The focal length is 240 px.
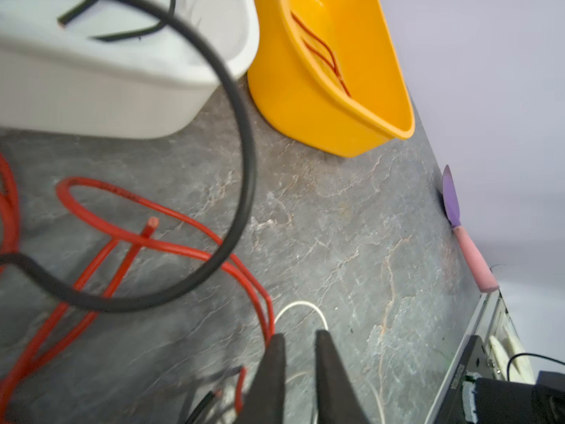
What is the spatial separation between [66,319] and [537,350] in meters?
0.719

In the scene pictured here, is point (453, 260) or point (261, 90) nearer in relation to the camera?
point (261, 90)

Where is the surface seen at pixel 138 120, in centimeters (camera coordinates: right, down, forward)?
(-6.3, -3.8, 11.0)

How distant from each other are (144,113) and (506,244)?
2.030 feet

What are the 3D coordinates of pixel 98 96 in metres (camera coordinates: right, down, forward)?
(-0.065, -0.038, 0.089)

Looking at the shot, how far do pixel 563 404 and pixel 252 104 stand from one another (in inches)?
13.80

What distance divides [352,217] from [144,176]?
17.5cm

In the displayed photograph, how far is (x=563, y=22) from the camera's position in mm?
357

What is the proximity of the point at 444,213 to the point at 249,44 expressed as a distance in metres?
0.420

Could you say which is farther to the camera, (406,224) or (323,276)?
(406,224)

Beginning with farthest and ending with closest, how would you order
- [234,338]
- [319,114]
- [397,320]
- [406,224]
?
1. [406,224]
2. [397,320]
3. [319,114]
4. [234,338]

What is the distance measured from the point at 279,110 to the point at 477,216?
50.7 centimetres

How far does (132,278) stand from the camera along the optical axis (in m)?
0.116

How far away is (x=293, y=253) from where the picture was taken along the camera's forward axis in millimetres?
176

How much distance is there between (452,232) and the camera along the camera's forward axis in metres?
0.399

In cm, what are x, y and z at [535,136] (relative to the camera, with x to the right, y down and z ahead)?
(44.3, -12.3, 39.6)

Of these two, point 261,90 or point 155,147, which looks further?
point 261,90

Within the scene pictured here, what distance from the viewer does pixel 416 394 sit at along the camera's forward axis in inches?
8.45

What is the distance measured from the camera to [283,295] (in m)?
0.161

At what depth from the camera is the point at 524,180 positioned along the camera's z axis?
1.359ft

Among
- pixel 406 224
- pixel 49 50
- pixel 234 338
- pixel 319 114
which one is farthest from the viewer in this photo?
pixel 406 224

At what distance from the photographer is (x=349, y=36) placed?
295 mm

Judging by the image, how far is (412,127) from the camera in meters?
0.215
